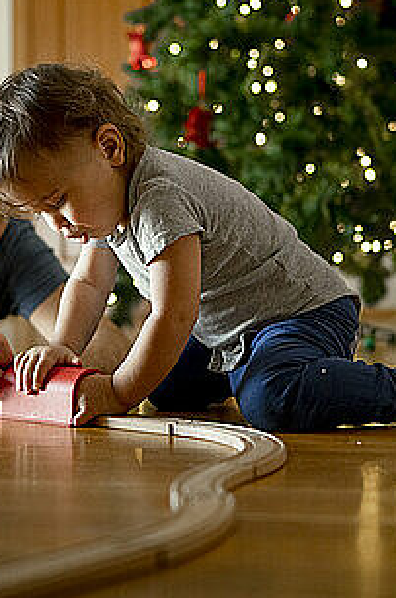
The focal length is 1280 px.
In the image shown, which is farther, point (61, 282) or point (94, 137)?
point (61, 282)

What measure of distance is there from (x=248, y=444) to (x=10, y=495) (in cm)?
32

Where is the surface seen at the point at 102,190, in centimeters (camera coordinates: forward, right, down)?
(159, -12, -14)

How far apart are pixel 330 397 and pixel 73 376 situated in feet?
1.07

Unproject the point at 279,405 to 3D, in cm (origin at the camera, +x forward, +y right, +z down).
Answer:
(162, 10, 13)

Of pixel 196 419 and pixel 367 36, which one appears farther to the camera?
pixel 367 36

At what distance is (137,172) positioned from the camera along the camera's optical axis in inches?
64.2

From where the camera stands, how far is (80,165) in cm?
157

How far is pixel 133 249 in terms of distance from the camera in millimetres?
1672

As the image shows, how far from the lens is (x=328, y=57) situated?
322 cm

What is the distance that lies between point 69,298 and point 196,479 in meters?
0.66

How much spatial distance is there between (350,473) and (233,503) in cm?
27

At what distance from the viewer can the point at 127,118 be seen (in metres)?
1.65

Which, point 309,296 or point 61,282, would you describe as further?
point 61,282

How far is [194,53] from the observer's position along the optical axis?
328 cm

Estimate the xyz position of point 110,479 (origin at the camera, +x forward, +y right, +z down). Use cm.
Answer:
(122, -8, 17)

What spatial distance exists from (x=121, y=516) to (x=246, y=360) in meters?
0.76

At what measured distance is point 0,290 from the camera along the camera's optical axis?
2.16 m

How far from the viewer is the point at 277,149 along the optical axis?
3.20m

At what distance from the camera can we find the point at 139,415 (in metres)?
1.73

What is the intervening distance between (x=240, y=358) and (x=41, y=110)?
470 millimetres

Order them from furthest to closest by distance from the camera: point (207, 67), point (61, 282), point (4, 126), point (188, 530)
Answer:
point (207, 67) > point (61, 282) > point (4, 126) > point (188, 530)

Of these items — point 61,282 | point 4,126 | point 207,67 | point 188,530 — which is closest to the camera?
point 188,530
